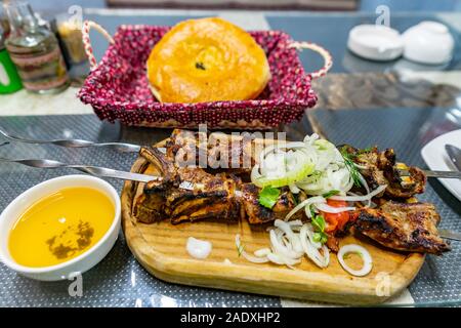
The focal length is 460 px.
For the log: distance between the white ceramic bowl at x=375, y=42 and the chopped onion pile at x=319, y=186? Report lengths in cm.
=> 41.6 centimetres
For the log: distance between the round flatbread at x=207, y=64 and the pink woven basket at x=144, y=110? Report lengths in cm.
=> 12.0 centimetres
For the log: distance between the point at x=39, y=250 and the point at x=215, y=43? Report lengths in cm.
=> 34.1 centimetres
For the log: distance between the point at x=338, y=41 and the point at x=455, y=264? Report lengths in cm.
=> 48.7 centimetres
